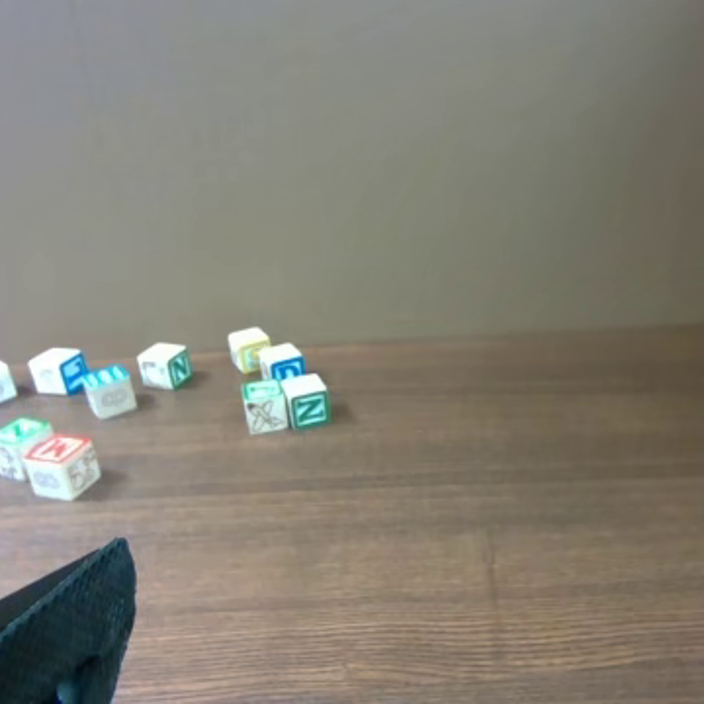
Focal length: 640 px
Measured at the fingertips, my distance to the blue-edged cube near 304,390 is 40 centimetres.
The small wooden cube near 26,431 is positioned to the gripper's left.
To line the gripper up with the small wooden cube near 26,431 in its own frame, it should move 29 centimetres left and 16 centimetres down.
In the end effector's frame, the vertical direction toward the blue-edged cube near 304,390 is down.
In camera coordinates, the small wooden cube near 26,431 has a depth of 44 centimetres.
